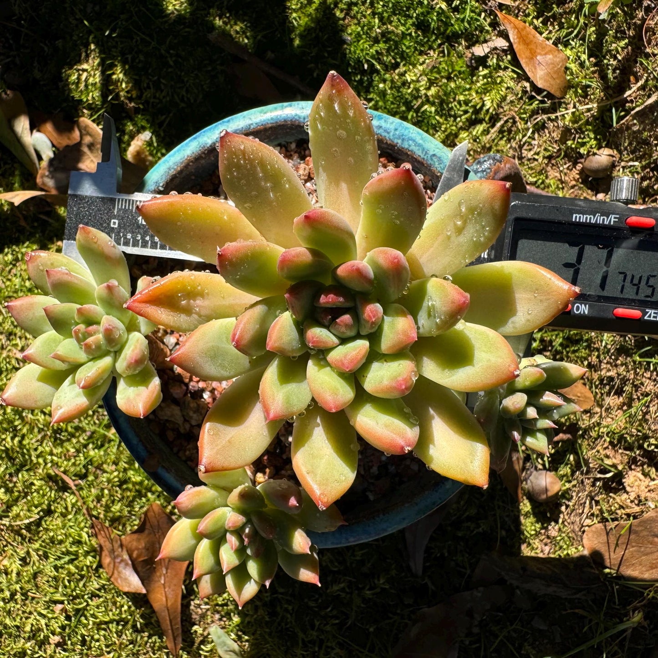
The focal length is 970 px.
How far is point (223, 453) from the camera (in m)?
0.198
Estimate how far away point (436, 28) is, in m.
0.299
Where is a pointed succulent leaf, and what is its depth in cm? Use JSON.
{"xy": [341, 147], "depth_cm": 19.6}
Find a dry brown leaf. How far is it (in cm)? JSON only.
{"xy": [158, 572], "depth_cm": 30.0}
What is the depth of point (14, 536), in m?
0.313
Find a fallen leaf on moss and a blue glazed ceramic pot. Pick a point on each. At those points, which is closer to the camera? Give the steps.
Fallen leaf on moss: pixel (537, 56), depth ~ 30.3 cm
Blue glazed ceramic pot: pixel (193, 174), depth ~ 25.5 cm
Comparison: 25.5 < 30.3
Closer: blue glazed ceramic pot
